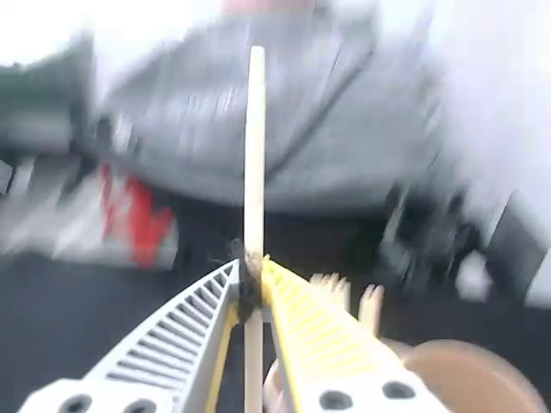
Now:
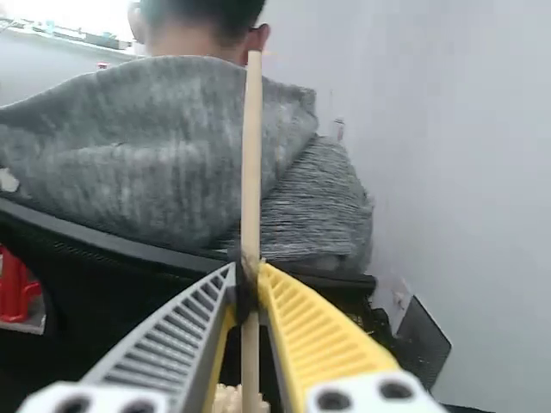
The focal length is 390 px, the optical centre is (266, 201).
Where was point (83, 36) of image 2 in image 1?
out of view
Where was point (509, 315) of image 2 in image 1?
out of view
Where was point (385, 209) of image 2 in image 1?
[479, 108]
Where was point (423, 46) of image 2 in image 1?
out of view
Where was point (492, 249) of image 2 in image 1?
out of view
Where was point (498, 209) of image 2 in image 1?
out of view
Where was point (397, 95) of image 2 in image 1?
out of view
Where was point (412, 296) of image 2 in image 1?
[510, 196]
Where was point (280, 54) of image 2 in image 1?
out of view
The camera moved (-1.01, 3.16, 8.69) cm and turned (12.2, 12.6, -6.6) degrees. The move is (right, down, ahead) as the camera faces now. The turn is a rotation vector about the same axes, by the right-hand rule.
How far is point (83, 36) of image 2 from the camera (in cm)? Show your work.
Same point in image 1: out of view, so can't triangulate
Depth by eye ≈ 194.9 cm
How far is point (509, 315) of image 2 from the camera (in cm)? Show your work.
Same point in image 1: out of view, so can't triangulate
Depth by eye ≈ 104.4 cm
